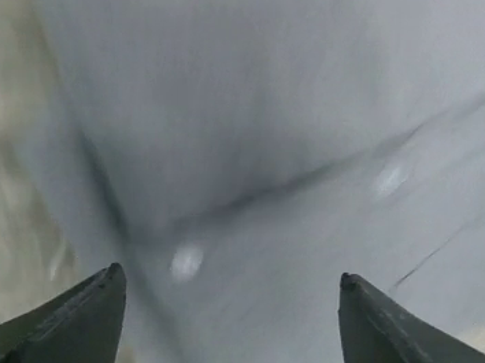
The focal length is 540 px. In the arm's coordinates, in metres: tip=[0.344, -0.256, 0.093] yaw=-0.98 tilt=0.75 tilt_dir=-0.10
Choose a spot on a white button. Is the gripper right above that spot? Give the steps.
White button: pixel (188, 259)
Where the gripper would land: (139, 207)
Gap right in the image: about 0.020 m
Gap up in the image: about -0.027 m
Image right, in the arm's axes = (cos(yaw), sin(yaw)) = (cos(-0.98), sin(-0.98)) = (0.557, -0.830)
Image up, in the arm's axes = (-sin(yaw), cos(yaw)) = (0.830, 0.557)
Move = gap right * image right + gap up * image up = 0.020 * (0.557, -0.830) + (-0.027) * (0.830, 0.557) = (-0.011, -0.032) m
Goal = tip + move = (0.344, -0.256) + (-0.011, -0.032) = (0.333, -0.288) m
Distance to move = sqrt((-0.011)^2 + (-0.032)^2) = 0.034 m
Lined up (within 0.02 m)? 0.034 >= 0.02, so no
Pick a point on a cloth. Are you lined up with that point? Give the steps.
Cloth: pixel (288, 111)
Where the gripper would land: (139, 207)
Gap right in the image: about 0.067 m
Gap up in the image: about 0.033 m
Image right, in the arm's axes = (cos(yaw), sin(yaw)) = (cos(-0.98), sin(-0.98)) = (0.557, -0.830)
Image up, in the arm's axes = (-sin(yaw), cos(yaw)) = (0.830, 0.557)
Move = gap right * image right + gap up * image up = 0.067 * (0.557, -0.830) + 0.033 * (0.830, 0.557) = (0.065, -0.037) m
Goal = tip + move = (0.344, -0.256) + (0.065, -0.037) = (0.409, -0.293) m
Distance to move = sqrt(0.065^2 + (-0.037)^2) = 0.075 m
Lined up (within 0.02 m)? 0.075 >= 0.02, so no
